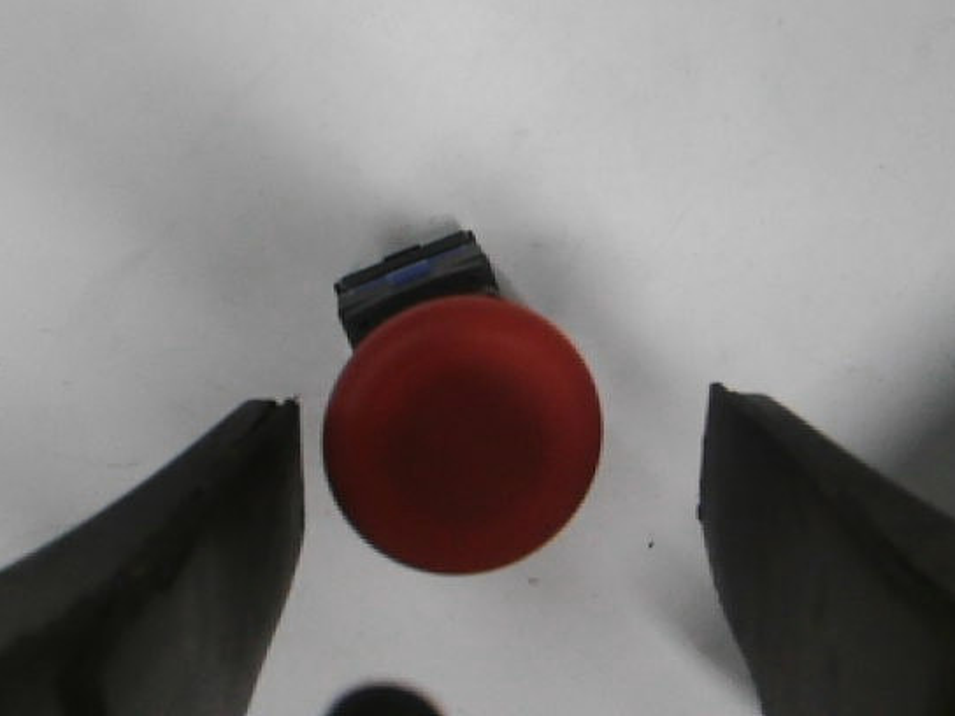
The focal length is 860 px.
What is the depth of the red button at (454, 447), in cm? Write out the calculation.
True size ≈ 3.8 cm
Opposite edges: (388, 554), (537, 315)
Size in pixels = √((537 - 388)² + (554 - 315)²) = 282 px
Distance = focal length · true size / size in pixels = 860 · 3.8 / 282 = 11.6 cm
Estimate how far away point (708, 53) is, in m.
0.193
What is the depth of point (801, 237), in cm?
20.2
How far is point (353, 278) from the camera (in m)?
0.175
